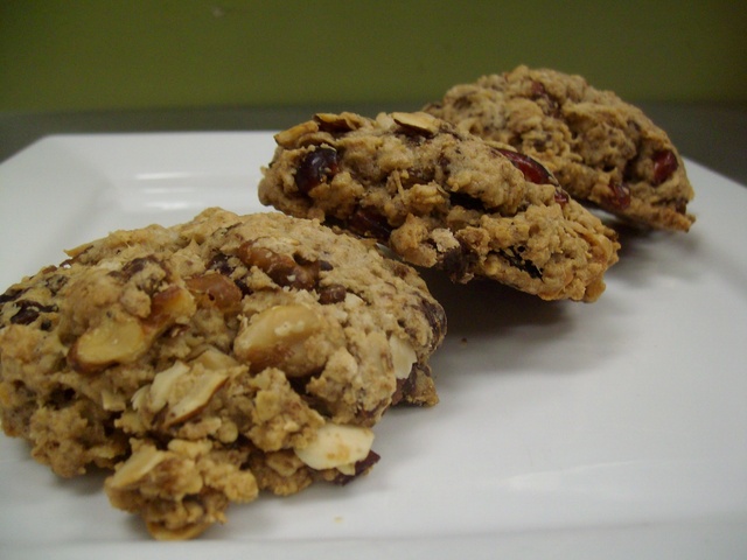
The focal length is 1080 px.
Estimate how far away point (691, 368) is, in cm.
22.1
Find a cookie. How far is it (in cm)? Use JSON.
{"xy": [441, 201], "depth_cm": 21.2}
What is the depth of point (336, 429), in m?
0.182
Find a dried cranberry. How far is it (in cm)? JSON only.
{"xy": [528, 167], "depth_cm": 22.5}
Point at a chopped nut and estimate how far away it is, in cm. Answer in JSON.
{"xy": [277, 336], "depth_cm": 18.1}
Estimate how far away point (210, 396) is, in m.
0.176
